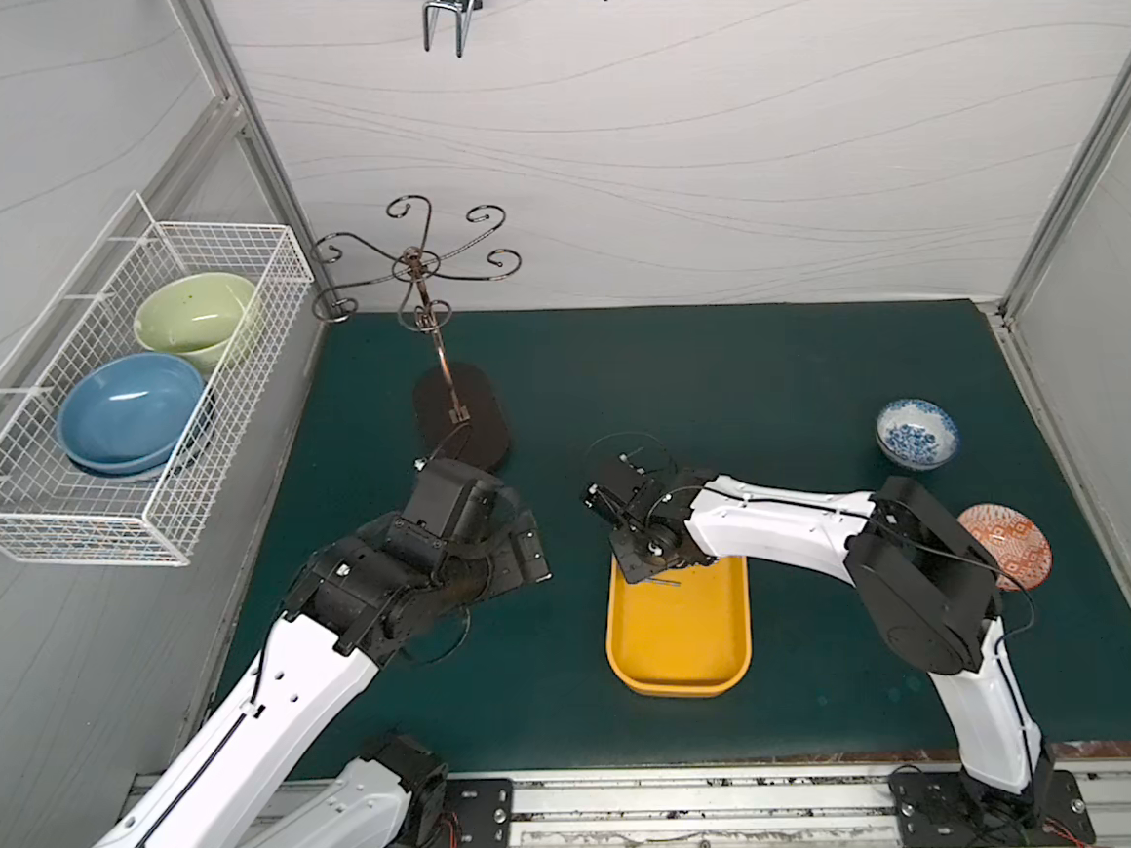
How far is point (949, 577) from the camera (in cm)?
55.2
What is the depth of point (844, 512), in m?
0.566
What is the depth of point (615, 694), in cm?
83.8
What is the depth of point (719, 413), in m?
1.074
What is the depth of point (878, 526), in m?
0.565
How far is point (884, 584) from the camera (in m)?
0.512
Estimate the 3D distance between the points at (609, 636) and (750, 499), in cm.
29.4
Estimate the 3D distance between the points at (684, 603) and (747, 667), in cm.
13.5
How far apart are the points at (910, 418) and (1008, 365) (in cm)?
25.2
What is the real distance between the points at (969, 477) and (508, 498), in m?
0.727
